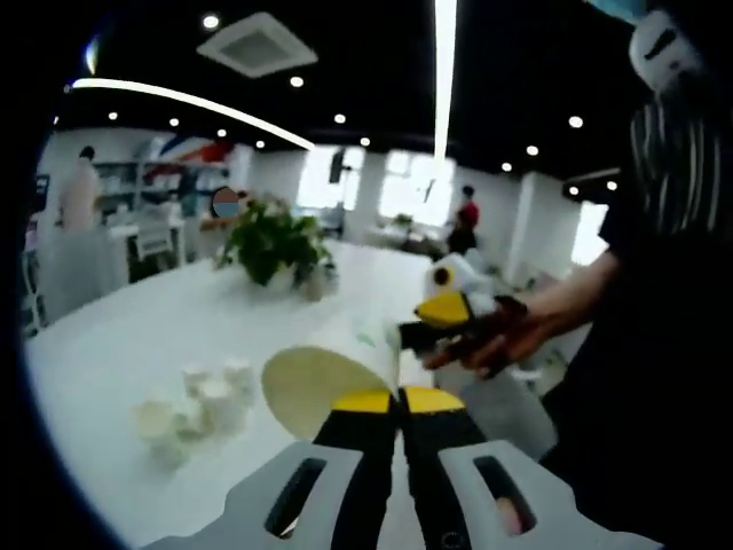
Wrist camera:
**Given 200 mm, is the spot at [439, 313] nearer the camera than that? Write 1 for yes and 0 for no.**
1

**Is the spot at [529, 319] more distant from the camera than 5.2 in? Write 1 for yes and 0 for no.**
1

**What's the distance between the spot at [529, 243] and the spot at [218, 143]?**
around 730.7 cm

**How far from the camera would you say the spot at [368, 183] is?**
around 511.7 cm

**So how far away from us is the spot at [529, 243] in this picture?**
around 450.4 cm

